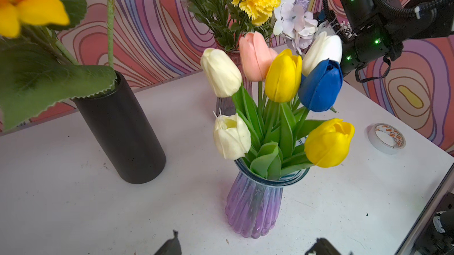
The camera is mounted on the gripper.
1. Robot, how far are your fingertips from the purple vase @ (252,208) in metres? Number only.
0.207
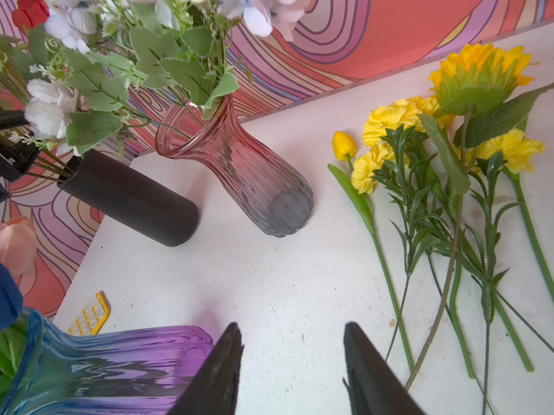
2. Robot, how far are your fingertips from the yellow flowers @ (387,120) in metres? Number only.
0.267
